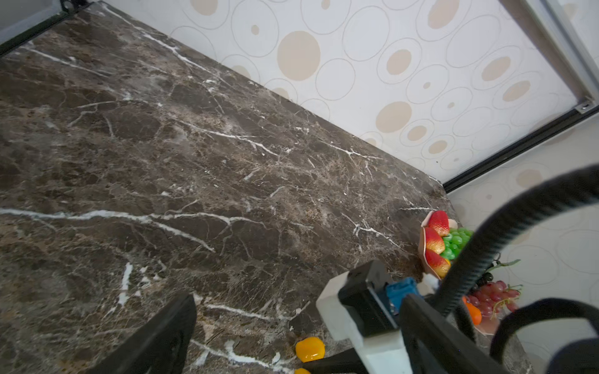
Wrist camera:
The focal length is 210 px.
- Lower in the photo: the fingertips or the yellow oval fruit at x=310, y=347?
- the yellow oval fruit at x=310, y=347
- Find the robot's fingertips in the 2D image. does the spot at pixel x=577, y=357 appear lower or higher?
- lower
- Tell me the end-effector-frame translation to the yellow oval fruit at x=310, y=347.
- 19 millimeters to the right, 201 millimeters down and 90 millimeters forward
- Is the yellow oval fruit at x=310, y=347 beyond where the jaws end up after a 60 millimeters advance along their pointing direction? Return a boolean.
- true
